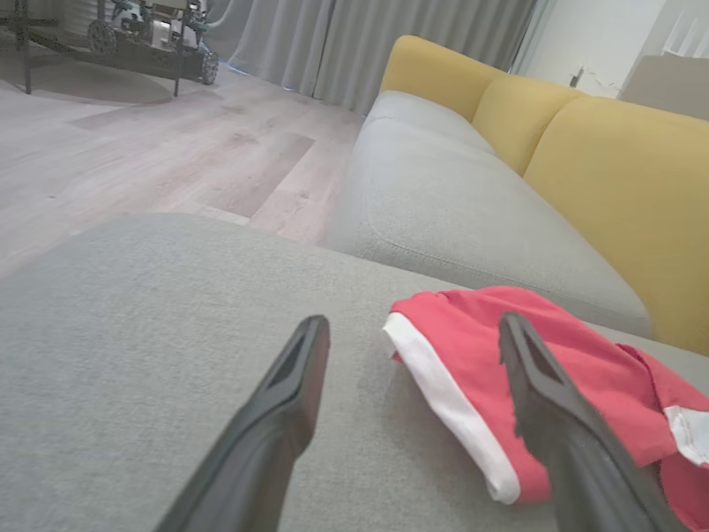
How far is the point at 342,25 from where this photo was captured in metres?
3.385

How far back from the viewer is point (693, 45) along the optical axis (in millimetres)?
1513

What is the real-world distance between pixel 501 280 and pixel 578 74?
6.459 feet

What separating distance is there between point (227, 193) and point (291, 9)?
2.566 metres

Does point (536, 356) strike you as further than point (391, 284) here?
No

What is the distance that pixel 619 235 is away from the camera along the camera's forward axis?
0.901 m

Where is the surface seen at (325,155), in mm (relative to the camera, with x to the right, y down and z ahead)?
(-132, -537, 2178)

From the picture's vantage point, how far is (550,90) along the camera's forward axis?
1663 millimetres

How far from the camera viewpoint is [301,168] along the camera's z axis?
1.880 metres

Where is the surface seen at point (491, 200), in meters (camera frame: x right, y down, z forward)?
(0.279, -0.133, 0.858)

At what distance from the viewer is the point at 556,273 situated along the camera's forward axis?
2.188ft

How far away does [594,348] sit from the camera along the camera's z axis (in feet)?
0.930

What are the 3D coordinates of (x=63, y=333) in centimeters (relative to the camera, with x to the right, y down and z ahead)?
(-17.2, 4.1, 27.3)

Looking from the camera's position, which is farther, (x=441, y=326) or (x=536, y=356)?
(x=441, y=326)

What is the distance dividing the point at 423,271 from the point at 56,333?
0.450 meters

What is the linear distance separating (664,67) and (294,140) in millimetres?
1613

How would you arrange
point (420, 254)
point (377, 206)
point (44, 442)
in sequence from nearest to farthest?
1. point (44, 442)
2. point (420, 254)
3. point (377, 206)

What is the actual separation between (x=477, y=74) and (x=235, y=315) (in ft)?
8.888

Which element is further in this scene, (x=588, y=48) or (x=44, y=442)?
(x=588, y=48)

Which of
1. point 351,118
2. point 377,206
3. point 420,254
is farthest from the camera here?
point 351,118

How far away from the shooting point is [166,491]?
0.650 ft

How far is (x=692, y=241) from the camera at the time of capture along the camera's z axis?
693 mm

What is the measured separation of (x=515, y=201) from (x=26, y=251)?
1.010 metres
